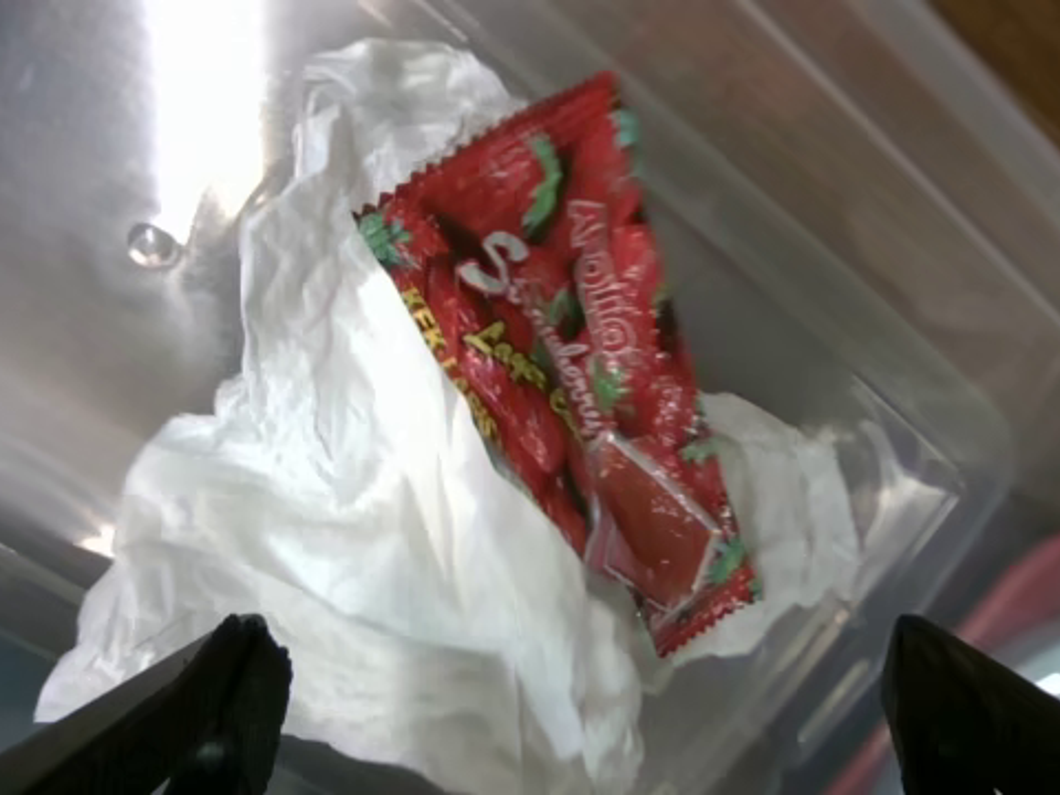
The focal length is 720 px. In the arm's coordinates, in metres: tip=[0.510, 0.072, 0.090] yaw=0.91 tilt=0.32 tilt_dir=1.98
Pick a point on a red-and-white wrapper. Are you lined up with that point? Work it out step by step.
Red-and-white wrapper: pixel (586, 398)
Spot straight below the gripper: (543, 526)
Error right in the picture ≈ 0.008 m
Error up in the picture ≈ 0.025 m
Picture right, in the arm's axes = (cos(yaw), sin(yaw)) = (cos(0.91), sin(0.91)) = (0.614, 0.790)
Picture up, in the arm's axes = (-sin(yaw), cos(yaw)) = (-0.790, 0.614)
Move = error right × picture right + error up × picture up = 0.008 × (0.614, 0.790) + 0.025 × (-0.790, 0.614) = (-0.015, 0.022) m
Goal = tip + move = (0.510, 0.072) + (-0.015, 0.022) = (0.495, 0.094) m
Distance to move = √((-0.015)² + 0.022²) = 0.027 m
Lined up (within 0.02 m)? 0.027 ≥ 0.02, so no
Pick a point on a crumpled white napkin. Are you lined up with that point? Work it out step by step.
Crumpled white napkin: pixel (367, 577)
Spot straight below the gripper: (543, 526)
Error right in the picture ≈ -0.037 m
Error up in the picture ≈ -0.013 m
Picture right, in the arm's axes = (cos(yaw), sin(yaw)) = (cos(0.91), sin(0.91)) = (0.614, 0.790)
Picture up, in the arm's axes = (-sin(yaw), cos(yaw)) = (-0.790, 0.614)
Move = error right × picture right + error up × picture up = -0.037 × (0.614, 0.790) + (-0.013) × (-0.790, 0.614) = (-0.012, -0.037) m
Goal = tip + move = (0.510, 0.072) + (-0.012, -0.037) = (0.498, 0.035) m
Distance to move = √((-0.012)² + (-0.037)²) = 0.039 m
Lined up (within 0.02 m)? 0.039 ≥ 0.02, so no
